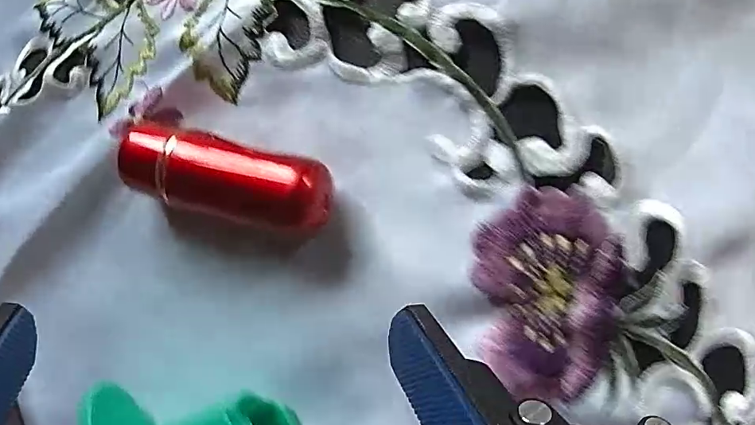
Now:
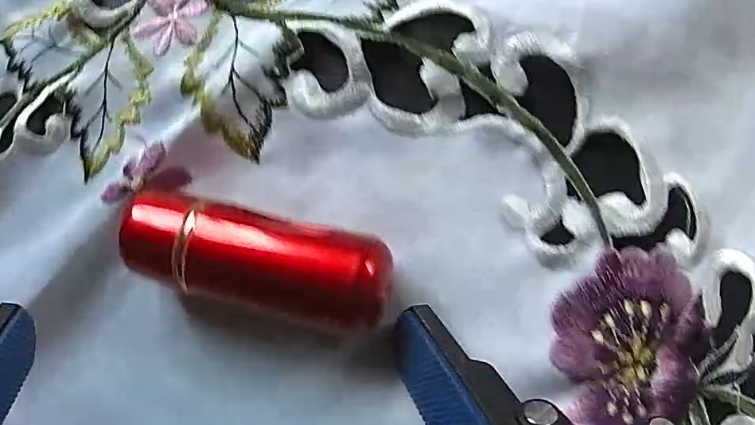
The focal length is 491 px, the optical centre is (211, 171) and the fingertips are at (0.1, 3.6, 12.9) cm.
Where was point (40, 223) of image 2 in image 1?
[59, 156]
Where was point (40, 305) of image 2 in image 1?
[51, 224]
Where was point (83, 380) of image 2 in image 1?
[83, 286]
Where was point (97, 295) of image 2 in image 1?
[98, 216]
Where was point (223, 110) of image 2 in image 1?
[211, 61]
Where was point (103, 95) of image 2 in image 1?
[118, 50]
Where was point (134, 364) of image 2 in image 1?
[125, 268]
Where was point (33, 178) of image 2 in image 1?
[56, 119]
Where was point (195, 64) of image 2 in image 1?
[192, 26]
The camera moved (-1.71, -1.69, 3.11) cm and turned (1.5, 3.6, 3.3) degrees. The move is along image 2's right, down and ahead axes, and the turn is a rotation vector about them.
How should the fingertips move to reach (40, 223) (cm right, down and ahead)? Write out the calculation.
Same point in image 1: (59, 156)
Lens distortion: too large to triangulate
Estimated depth ≈ 17.4 cm
Right of the camera ≈ -6.3 cm
Down from the camera ≈ 1.9 cm
Offset = (right, down, depth) - fingertips = (-6.3, 1.9, 17.4) - (0.1, 3.6, 12.9) = (-6.4, -1.7, 4.5) cm
Would closing now pinch that exact spot? no
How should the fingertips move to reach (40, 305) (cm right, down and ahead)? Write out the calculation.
Same point in image 1: (51, 224)
Lens distortion: too large to triangulate
Estimated depth ≈ 16.7 cm
Right of the camera ≈ -6.3 cm
Down from the camera ≈ 4.9 cm
Offset = (right, down, depth) - fingertips = (-6.3, 4.9, 16.7) - (0.1, 3.6, 12.9) = (-6.4, 1.3, 3.8) cm
Would closing now pinch that exact spot? no
